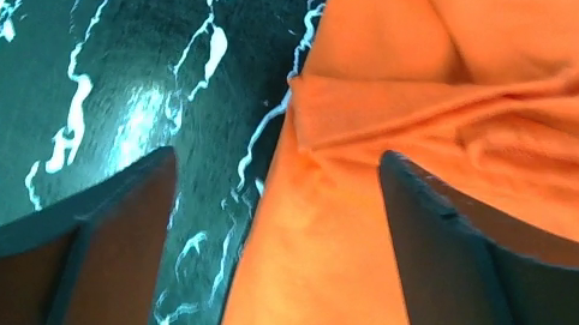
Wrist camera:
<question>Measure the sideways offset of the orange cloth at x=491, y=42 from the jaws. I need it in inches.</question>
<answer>3.9 inches to the right to line up with the orange cloth at x=491, y=42.</answer>
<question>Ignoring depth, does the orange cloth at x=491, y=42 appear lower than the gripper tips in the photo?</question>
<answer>No.</answer>
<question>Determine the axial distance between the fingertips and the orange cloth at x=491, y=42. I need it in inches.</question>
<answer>Roughly 3.2 inches.</answer>
